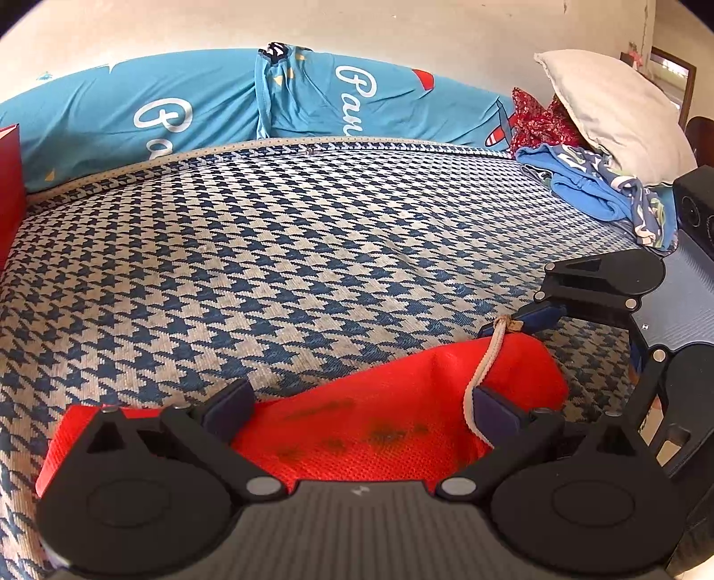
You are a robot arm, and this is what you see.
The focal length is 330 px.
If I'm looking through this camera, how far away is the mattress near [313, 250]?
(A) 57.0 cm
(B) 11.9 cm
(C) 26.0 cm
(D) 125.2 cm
(C) 26.0 cm
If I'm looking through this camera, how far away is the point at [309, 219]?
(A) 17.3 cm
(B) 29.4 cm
(B) 29.4 cm
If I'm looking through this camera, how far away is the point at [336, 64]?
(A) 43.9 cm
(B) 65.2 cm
(A) 43.9 cm
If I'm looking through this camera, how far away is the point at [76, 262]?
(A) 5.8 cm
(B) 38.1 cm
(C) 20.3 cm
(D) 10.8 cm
(C) 20.3 cm
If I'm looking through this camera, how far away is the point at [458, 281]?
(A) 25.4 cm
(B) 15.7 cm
(A) 25.4 cm
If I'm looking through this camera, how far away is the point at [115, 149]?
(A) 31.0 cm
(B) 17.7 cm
(A) 31.0 cm
